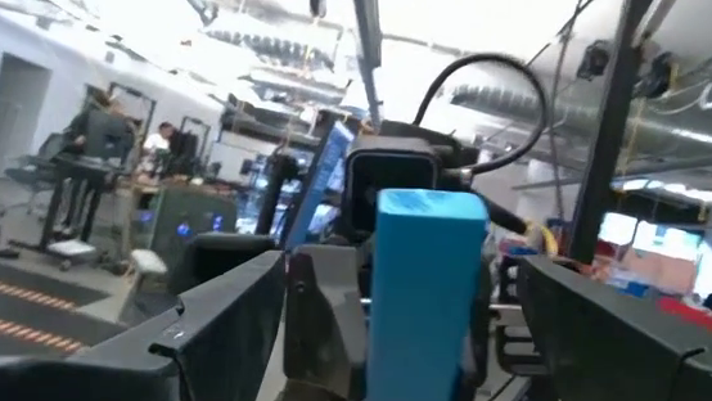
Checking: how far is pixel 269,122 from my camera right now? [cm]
478.1 centimeters.
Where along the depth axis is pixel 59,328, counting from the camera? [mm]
2678 millimeters.
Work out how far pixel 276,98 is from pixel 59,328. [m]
3.042 meters.
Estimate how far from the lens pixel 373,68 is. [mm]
3132 millimeters.
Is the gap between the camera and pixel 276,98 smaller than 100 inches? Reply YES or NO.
NO.
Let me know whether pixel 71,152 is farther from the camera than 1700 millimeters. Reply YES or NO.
YES.
